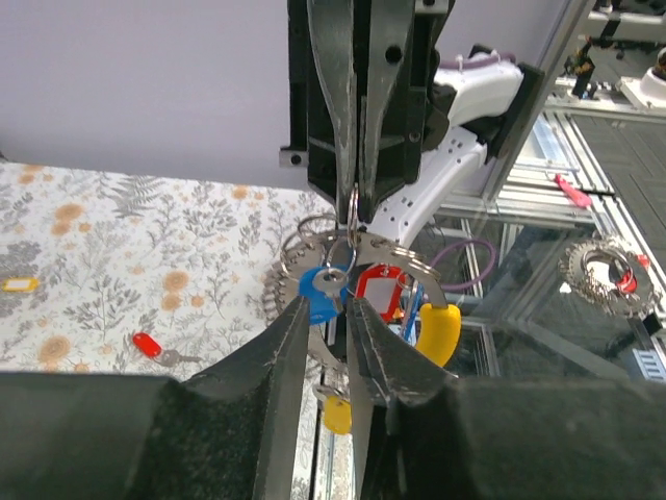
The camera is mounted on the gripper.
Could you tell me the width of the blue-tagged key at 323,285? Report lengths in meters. 0.018 meters
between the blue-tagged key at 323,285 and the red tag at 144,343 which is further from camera The red tag
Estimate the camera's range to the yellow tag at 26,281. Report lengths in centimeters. 61.4 centimeters
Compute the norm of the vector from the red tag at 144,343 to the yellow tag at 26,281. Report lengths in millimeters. 233 millimeters
